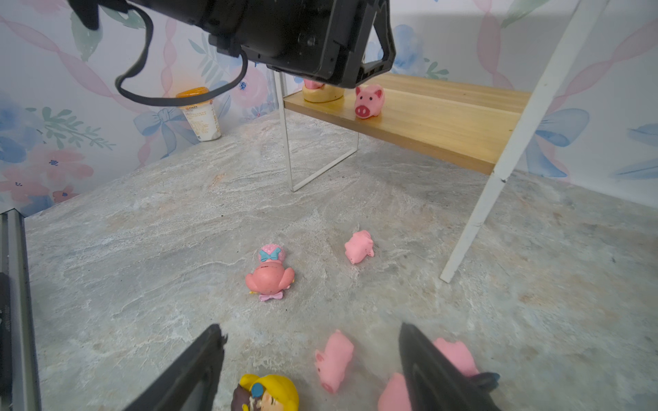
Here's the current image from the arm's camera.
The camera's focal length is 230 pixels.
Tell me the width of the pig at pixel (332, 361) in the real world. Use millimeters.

That'd be about 30 millimeters.

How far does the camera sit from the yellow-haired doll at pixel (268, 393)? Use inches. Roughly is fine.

It's roughly 8 inches from the lens.

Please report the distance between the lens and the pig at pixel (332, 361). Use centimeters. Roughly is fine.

I'd estimate 21 centimeters.

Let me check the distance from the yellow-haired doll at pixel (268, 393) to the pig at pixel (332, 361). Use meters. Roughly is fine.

Best guess: 0.06 meters.

